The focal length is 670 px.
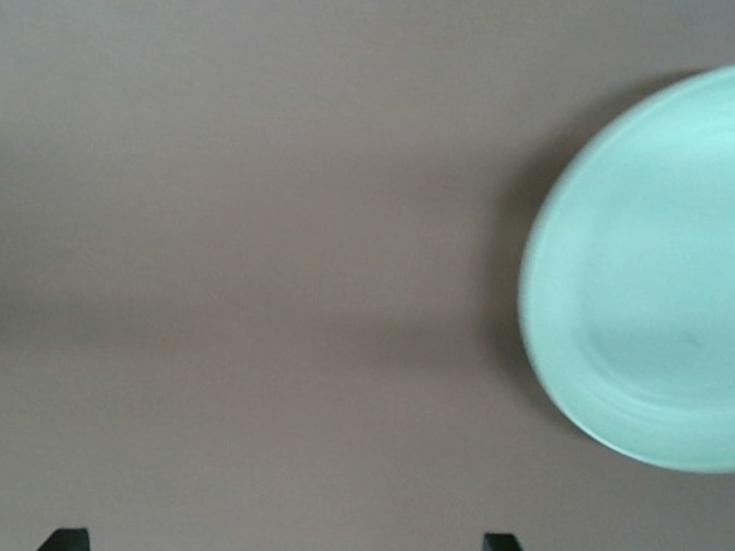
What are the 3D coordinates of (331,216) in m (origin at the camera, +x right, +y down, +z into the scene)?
(-0.021, -0.033, 0.378)

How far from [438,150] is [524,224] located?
6.4 cm

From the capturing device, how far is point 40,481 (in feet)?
1.433

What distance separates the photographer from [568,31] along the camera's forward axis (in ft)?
1.137

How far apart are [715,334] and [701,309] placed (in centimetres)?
1.9

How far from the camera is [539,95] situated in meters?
0.356

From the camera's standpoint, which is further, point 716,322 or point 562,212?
point 716,322

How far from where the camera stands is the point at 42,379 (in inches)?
16.28

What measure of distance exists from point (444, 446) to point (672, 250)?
0.579ft

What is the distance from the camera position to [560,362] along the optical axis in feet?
1.271

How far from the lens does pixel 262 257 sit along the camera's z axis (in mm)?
385

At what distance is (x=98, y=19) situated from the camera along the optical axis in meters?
0.348

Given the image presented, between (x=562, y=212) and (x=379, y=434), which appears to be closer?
(x=562, y=212)

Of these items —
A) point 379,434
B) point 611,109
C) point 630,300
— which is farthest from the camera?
point 379,434

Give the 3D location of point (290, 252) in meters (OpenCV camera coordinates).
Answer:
(-0.045, -0.013, 0.384)

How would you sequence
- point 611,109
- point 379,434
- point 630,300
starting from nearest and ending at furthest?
point 611,109 < point 630,300 < point 379,434

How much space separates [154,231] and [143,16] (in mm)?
115

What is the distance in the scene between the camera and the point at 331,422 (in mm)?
417

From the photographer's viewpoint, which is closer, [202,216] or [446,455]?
[202,216]

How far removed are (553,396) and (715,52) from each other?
0.199 meters

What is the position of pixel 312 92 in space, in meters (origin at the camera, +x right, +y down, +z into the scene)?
(-0.030, -0.097, 0.358)

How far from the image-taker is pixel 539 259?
36.9cm

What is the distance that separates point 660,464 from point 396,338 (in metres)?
0.172
